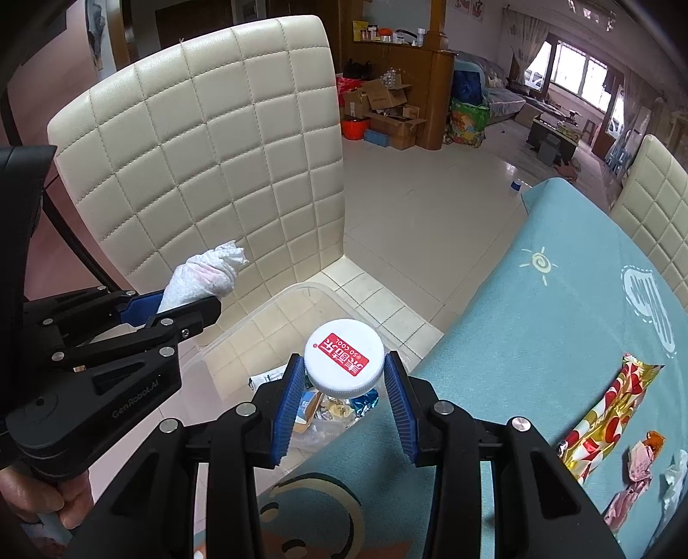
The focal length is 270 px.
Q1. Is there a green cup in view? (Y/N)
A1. N

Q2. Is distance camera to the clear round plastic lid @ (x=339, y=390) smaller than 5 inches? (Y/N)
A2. I don't see any clear round plastic lid in this image.

Q3. Point to a desk, then give the depth in inches.
A3. (x=538, y=326), 6 inches

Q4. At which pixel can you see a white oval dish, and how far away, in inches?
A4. I can't spot any white oval dish.

